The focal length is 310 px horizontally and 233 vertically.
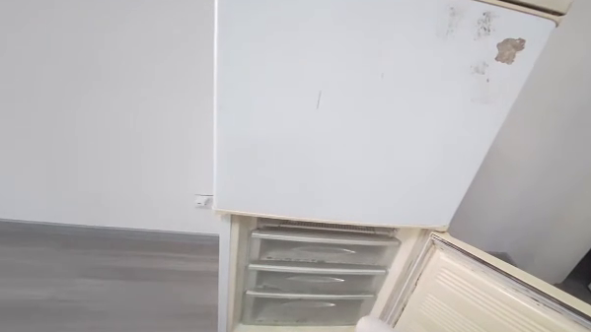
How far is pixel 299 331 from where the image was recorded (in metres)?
1.03

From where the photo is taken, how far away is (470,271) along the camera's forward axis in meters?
0.57

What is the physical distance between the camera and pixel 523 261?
1.37 m

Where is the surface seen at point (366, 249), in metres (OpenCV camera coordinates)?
(0.201, 0.309, 0.827)

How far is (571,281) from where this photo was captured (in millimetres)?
1430

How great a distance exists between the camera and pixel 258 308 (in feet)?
3.34

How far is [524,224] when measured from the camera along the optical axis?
1250 mm

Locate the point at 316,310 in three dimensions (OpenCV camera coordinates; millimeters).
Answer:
(74, 621, 992)

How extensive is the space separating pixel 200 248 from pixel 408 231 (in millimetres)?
991

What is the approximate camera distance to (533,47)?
416 millimetres

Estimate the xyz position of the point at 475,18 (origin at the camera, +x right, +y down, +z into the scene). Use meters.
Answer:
(0.264, -0.291, 0.405)

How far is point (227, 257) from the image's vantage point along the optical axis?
2.726 ft

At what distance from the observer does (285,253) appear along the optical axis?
2.815ft
